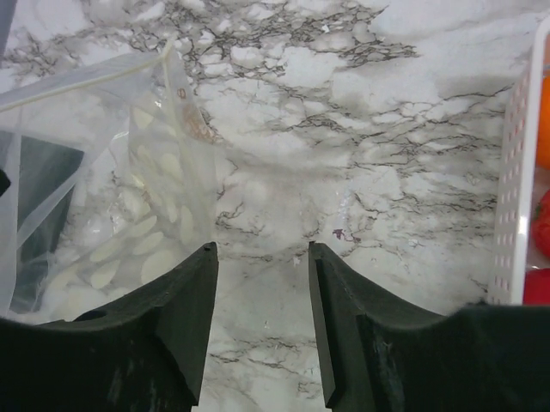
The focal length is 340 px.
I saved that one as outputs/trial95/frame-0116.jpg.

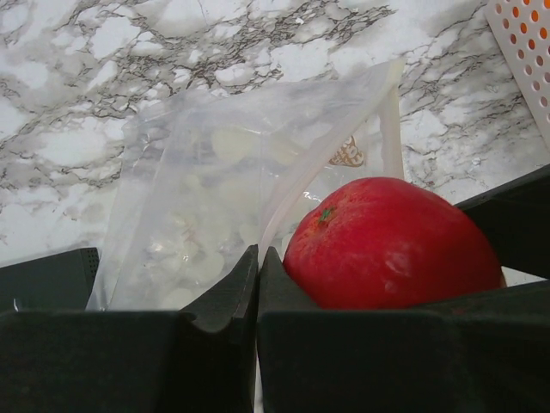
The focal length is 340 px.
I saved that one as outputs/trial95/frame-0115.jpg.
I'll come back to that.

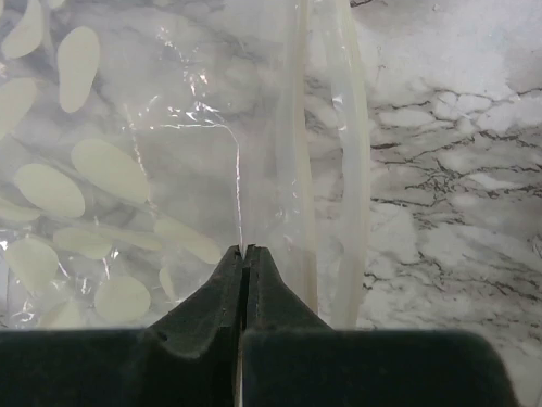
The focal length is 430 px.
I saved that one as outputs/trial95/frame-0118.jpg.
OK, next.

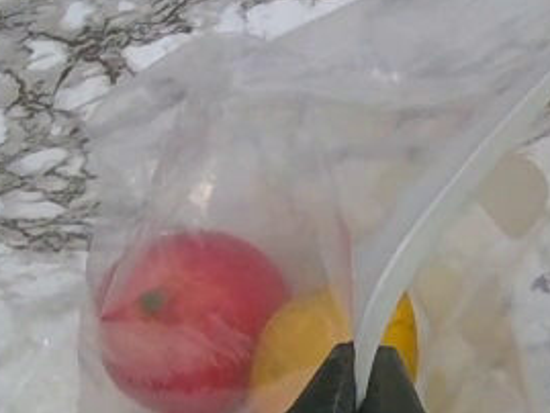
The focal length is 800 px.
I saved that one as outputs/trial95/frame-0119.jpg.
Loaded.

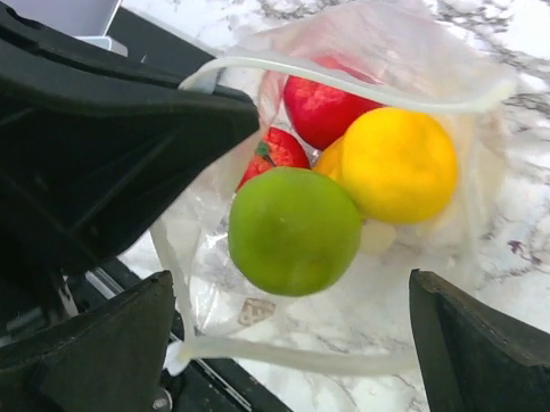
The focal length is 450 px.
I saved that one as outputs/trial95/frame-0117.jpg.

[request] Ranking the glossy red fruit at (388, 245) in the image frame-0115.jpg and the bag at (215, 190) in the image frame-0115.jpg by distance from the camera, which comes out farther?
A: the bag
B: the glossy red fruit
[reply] A
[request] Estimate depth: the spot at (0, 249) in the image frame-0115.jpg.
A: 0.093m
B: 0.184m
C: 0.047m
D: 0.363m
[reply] D
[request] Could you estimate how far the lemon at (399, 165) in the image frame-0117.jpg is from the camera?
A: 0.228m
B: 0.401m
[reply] A
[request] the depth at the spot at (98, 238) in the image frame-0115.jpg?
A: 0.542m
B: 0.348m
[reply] B
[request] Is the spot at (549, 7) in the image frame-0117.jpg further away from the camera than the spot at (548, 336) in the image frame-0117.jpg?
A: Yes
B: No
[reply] A
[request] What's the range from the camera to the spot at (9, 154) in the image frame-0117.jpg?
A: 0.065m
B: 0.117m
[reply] B
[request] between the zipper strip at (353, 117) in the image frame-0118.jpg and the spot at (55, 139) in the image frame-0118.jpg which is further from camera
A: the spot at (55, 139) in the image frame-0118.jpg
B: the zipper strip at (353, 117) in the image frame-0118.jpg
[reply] A
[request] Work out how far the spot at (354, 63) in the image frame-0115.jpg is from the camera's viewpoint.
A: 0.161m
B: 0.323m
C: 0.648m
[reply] B
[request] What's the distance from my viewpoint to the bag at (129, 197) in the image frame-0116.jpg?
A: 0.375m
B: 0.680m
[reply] A
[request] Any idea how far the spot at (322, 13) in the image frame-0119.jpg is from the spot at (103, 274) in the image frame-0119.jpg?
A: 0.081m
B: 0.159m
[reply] B
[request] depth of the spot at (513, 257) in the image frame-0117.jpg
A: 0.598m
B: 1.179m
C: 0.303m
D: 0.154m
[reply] C
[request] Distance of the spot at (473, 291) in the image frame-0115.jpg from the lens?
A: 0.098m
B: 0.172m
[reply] A
